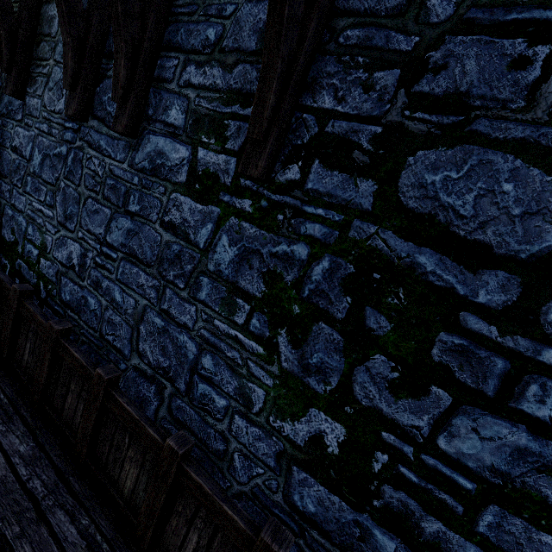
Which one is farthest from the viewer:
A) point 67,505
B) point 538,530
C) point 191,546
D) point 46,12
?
point 46,12

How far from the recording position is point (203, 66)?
2.46 m

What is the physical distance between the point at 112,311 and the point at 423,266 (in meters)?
3.07

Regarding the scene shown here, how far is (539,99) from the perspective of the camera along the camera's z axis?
143cm

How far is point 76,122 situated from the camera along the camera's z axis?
3.38 metres

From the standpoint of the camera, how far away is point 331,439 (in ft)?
6.37

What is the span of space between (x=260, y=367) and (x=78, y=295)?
2.60 meters

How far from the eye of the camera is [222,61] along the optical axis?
2.36m

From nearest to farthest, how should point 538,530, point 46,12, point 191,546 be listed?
point 538,530
point 191,546
point 46,12

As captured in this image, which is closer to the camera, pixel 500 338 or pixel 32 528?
pixel 500 338

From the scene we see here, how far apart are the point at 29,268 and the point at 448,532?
531 cm

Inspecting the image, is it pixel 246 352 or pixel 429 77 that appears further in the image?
pixel 246 352

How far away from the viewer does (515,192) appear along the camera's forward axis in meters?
1.48

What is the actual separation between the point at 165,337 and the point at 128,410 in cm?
67

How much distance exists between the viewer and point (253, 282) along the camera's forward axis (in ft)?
7.32

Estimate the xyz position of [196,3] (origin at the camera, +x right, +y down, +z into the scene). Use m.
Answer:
(-0.72, -2.46, 2.50)

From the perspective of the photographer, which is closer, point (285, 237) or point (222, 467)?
point (285, 237)

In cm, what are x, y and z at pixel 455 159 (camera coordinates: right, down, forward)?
(104, -67, 160)

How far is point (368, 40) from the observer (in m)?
1.82

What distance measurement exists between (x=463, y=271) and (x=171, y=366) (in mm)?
2507

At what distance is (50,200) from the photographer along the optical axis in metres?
3.66

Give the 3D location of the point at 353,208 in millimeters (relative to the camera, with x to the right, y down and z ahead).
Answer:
(523, -458, 1868)

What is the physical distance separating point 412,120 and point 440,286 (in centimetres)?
104
